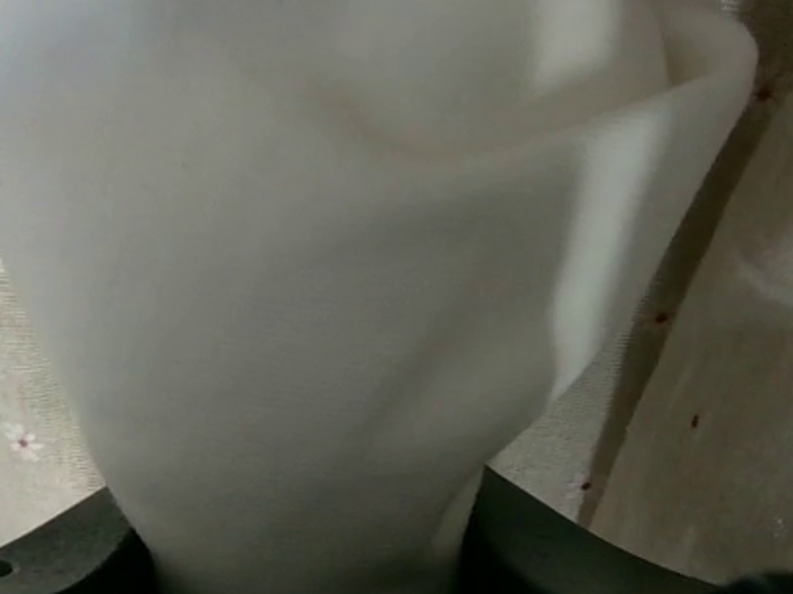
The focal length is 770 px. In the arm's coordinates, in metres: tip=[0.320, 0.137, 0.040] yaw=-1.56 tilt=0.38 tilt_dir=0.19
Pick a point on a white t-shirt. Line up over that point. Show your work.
White t-shirt: pixel (306, 291)
Where the gripper would land: (308, 425)
Gap right in the image ≈ 0.006 m
Gap up in the image ≈ 0.057 m
Image right, in the arm's axes = (cos(yaw), sin(yaw)) = (cos(-1.56), sin(-1.56)) = (0.011, -1.000)
Image up, in the arm's axes = (-sin(yaw), cos(yaw)) = (1.000, 0.011)
Move = gap right × image right + gap up × image up = 0.006 × (0.011, -1.000) + 0.057 × (1.000, 0.011) = (0.057, -0.005) m
New position = tip + move = (0.320, 0.137) + (0.057, -0.005) = (0.377, 0.132) m
Distance to move = √(0.057² + (-0.005)²) = 0.057 m
Lined up before moving (within 0.02 m)? 0.057 ≥ 0.02, so no
